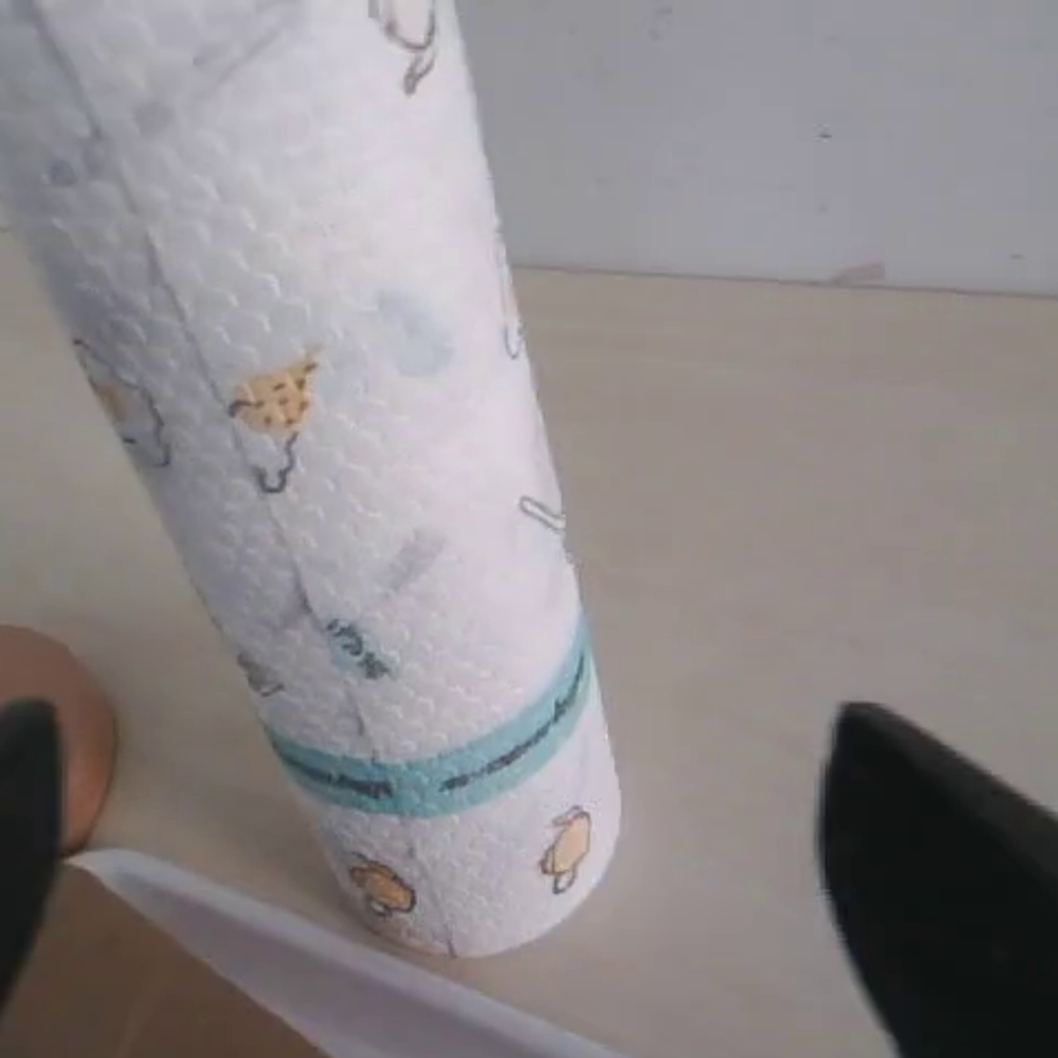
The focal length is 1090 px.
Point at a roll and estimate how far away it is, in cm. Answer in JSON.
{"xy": [245, 189], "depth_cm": 15.2}
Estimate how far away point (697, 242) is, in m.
0.476
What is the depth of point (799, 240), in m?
0.454
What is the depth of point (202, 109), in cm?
14.4
